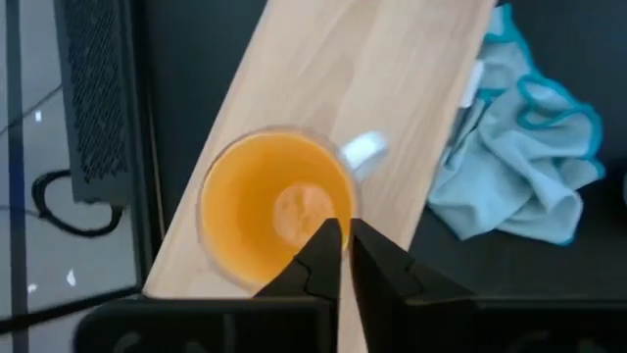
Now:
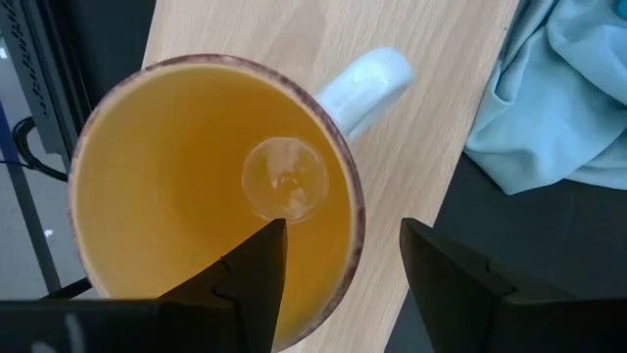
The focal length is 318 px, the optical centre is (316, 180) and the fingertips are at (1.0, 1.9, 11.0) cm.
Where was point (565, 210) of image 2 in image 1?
[501, 253]
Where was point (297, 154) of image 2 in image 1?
[314, 197]
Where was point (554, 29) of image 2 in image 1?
[483, 130]
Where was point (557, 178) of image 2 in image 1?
[491, 227]
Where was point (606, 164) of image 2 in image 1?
[521, 217]
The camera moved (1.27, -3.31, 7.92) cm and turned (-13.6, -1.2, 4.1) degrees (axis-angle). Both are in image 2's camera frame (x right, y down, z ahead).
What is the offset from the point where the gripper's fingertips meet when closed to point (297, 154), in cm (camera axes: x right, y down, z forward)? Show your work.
Match in image 1: (314, 197)
Lens distortion: small
Corrected for the turn = (314, 197) rotated by (13.6, 1.2, -4.1) degrees = (319, 121)
Disparity in y = 121 - 154 = -33 px
Pixels from centre = 121 - 180 = -59 px
Depth = (focal length × move down - pixels from centre × move ahead) / disparity = (318 × (-3.31) - (-59) × 7.92) / (-33) = (-1052.58 - (-467.28)) / (-33) = -585.3 / (-33) = 17.7 cm
Right of the camera = (x - centre x) × depth / focal length = (297 - 316) × 17.7 / 318 = -1.1 cm
Down from the camera = (y - centre y) × depth / focal length = (154 - 180) × 17.7 / 318 = -1.4 cm
Offset = (right, down, depth) - fingertips = (-1.1, -1.4, 17.7) - (1.0, 1.9, 11.0) = (-2.1, -3.3, 6.7) cm
Would the fingertips close on that exact spot? no
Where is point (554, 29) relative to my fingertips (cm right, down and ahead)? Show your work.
Match in image 1: (483, 130)
Lens distortion: small
Corrected for the turn = (483, 130) rotated by (13.6, 1.2, -4.1) degrees = (497, 33)
Disparity in x = 497 - 554 = -57 px
Pixels from centre = 497 - 316 = 181 px
Depth = (focal length × move right - pixels from centre × move ahead) / disparity = (318 × 1.27 - 181 × 7.92) / (-57) = (403.86 - 1433.52) / (-57) = -1029.66 / (-57) = 18.1 cm
Right of the camera ≈ 13.8 cm
Down from the camera ≈ -8.7 cm
Offset = (right, down, depth) - fingertips = (13.8, -8.7, 18.1) - (1.0, 1.9, 11.0) = (12.8, -10.6, 7.1) cm
Would the fingertips close on that exact spot? no
